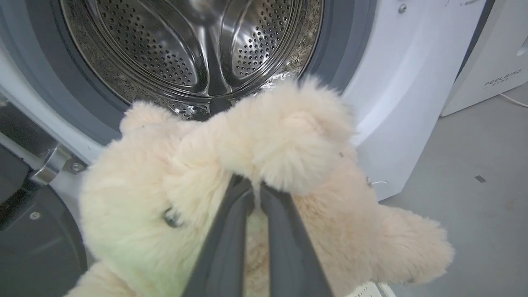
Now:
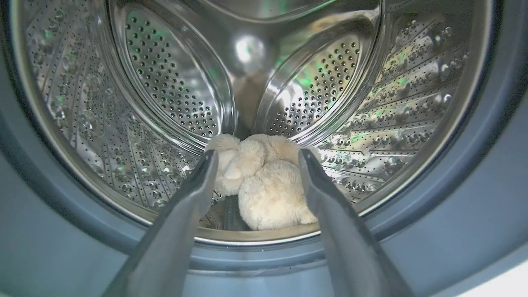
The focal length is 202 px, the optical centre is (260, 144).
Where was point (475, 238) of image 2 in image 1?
[329, 65]
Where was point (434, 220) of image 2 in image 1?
[315, 68]
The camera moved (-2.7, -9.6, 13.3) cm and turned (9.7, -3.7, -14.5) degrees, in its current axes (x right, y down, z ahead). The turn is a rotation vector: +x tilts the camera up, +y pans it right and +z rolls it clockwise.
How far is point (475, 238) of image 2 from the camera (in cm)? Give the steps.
In image 1: (329, 65)
Lens distortion: too large to triangulate
Depth by eye ≈ 13.1 cm
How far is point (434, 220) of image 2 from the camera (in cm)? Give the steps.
In image 1: (315, 68)
Lens distortion: too large to triangulate
Depth by eye ≈ 15.7 cm
